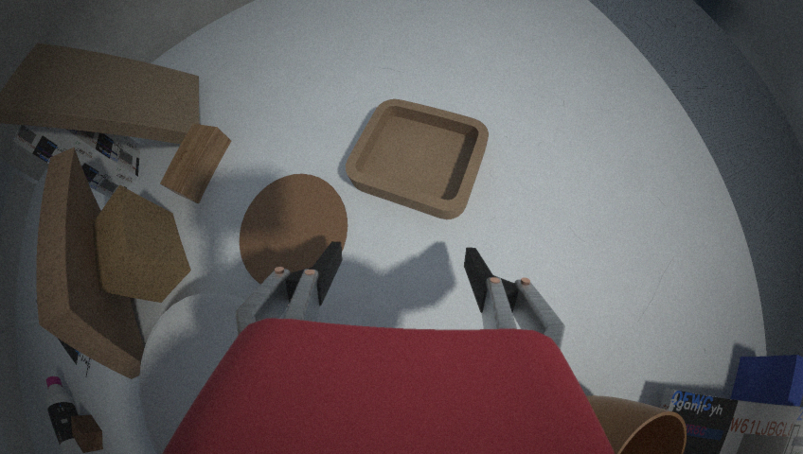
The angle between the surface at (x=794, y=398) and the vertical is 89 degrees.
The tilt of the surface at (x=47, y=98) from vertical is 31 degrees.
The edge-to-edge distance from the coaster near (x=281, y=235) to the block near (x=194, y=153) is 0.068 meters.
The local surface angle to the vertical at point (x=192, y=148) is 88 degrees.
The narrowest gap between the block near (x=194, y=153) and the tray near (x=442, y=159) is 0.145 meters.
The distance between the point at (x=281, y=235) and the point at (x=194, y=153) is 0.130 meters.
